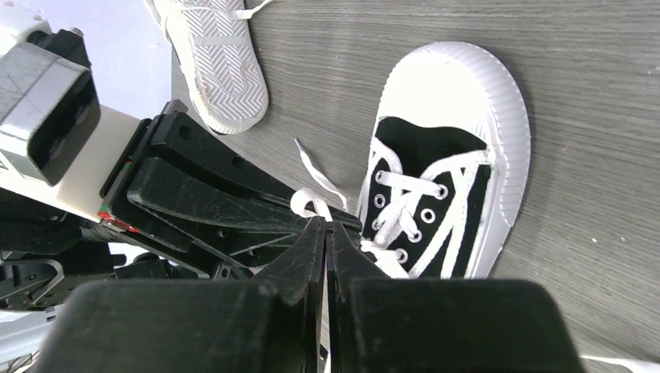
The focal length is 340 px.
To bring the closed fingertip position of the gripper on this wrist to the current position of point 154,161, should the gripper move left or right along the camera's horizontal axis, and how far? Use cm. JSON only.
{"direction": "left", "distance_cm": 8.1}

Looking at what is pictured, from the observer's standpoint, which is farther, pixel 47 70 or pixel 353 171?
pixel 353 171

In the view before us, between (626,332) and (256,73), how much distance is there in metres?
0.37

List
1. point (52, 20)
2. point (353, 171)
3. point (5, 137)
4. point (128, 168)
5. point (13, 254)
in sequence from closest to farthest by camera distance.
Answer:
point (5, 137) → point (128, 168) → point (13, 254) → point (353, 171) → point (52, 20)

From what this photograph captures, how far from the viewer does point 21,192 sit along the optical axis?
0.14 meters

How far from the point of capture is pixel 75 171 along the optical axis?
153 mm

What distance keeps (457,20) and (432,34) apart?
0.061ft

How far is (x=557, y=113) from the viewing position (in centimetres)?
18.2

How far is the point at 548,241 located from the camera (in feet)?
0.63

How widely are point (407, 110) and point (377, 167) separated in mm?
40

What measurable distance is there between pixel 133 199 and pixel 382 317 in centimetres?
15.2

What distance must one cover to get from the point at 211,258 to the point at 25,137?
0.12 metres

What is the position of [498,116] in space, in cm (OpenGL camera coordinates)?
(8.7, 3.7, -17.5)

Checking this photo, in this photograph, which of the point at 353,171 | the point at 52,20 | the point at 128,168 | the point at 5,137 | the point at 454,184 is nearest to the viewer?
the point at 5,137

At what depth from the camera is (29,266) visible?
0.747 feet

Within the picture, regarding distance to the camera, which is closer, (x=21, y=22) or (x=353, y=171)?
(x=21, y=22)

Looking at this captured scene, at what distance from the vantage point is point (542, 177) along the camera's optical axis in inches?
7.53

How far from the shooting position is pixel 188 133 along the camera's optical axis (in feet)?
0.57

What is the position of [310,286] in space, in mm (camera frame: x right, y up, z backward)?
(-5, -23, -79)

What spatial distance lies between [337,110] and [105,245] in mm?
222

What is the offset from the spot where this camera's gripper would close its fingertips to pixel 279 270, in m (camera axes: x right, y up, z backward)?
(-0.010, -0.005, 0.062)

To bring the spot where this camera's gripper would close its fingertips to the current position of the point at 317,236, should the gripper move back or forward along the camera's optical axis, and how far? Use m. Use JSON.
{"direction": "back", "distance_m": 0.030}

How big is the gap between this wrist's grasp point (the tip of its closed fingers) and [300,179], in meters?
0.21

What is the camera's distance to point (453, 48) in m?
0.19

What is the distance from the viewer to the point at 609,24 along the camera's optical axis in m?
0.16

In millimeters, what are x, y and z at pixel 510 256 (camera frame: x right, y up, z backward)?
(112, -43, -210)

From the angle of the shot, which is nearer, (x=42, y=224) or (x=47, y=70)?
(x=47, y=70)
